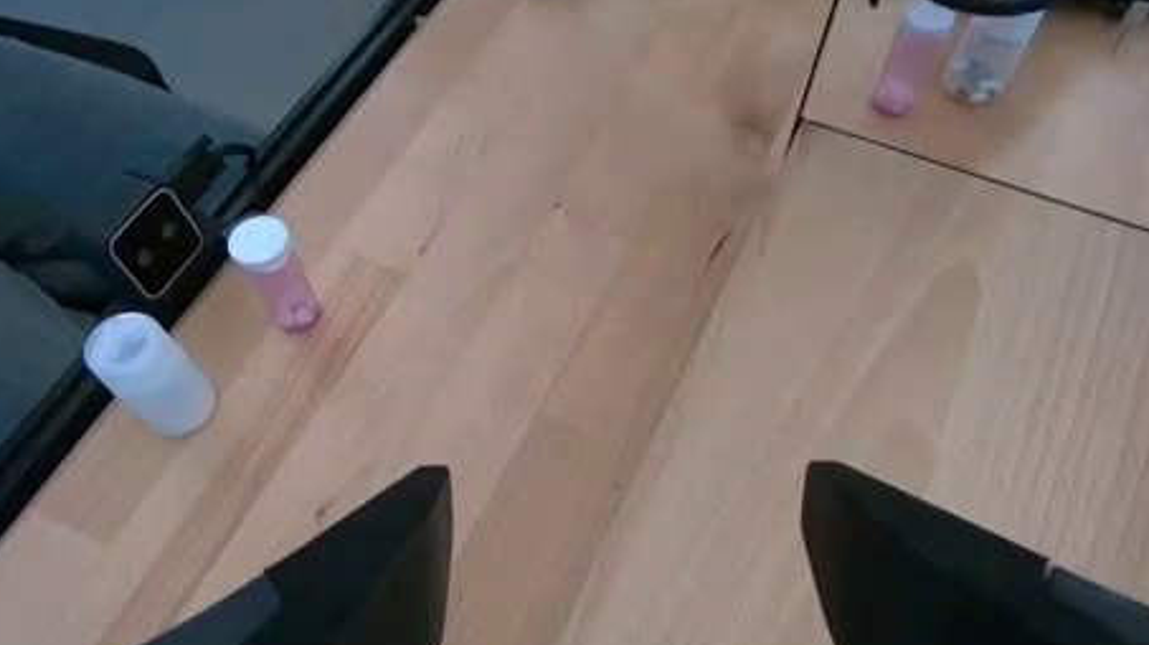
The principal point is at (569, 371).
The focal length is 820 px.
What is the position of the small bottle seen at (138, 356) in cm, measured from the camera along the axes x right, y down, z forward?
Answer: (-17.7, -0.3, 33.3)
